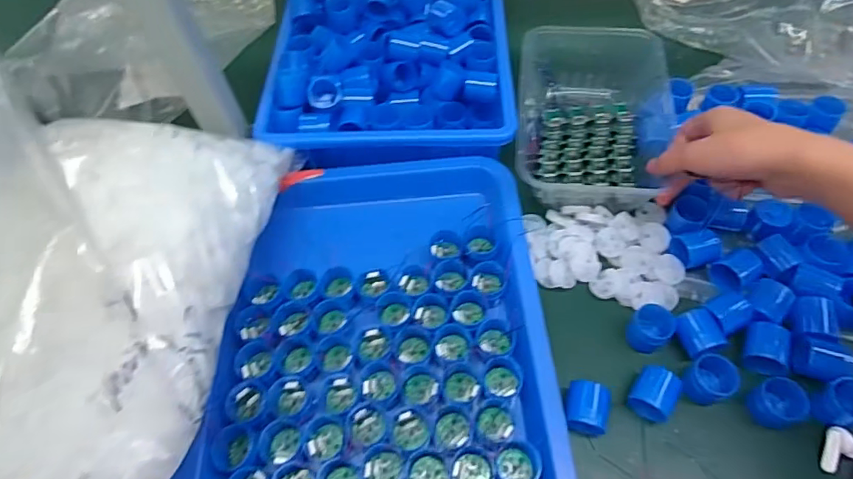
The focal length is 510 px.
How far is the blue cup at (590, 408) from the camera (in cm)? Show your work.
Endpoints: (587, 380), (587, 436)
Actual size ≈ 4.1 cm
Size in the image = 436 − 380 = 56 px
Distance from the camera = focal length × actual size ÷ size in the image = 510 × 4.1 ÷ 56 = 37.3 cm
